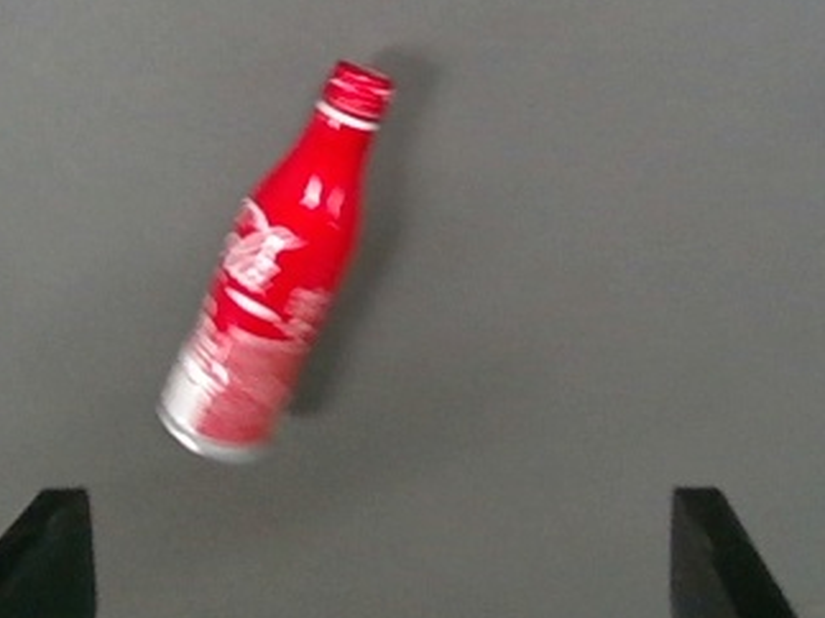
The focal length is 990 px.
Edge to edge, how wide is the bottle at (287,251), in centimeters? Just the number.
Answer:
4.8
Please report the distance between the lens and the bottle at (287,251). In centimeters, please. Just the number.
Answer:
40.5
